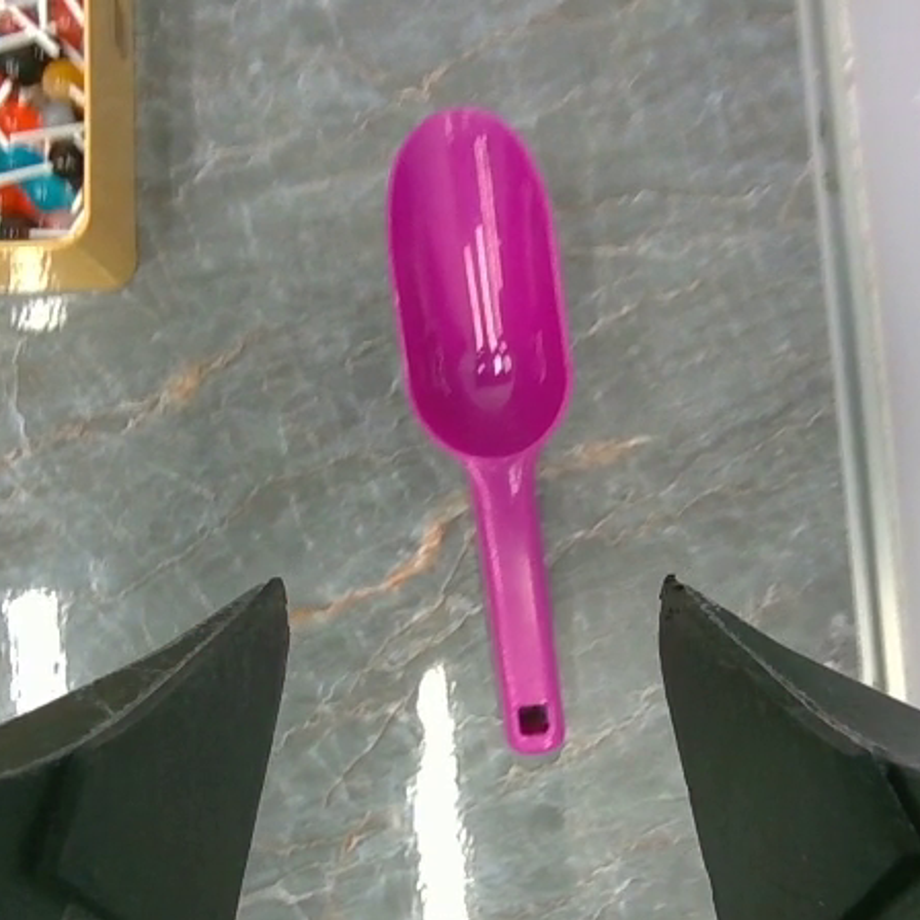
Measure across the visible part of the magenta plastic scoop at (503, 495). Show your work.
Actual size ≈ 22.8 cm
Edge pixels: (455, 109), (535, 753)
Size in the image = √((535 - 455)² + (753 - 109)²) = 649 px
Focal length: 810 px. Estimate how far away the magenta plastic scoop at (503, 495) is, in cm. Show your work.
Depth = focal length × actual size / size in the image = 810 × 22.8 / 649 = 28.5 cm
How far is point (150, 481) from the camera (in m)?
0.305
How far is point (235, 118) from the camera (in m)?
0.315
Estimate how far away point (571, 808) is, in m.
0.318
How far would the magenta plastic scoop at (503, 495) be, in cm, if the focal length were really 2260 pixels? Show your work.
Depth = focal length × actual size / size in the image = 2260 × 22.8 / 649 = 79.4 cm
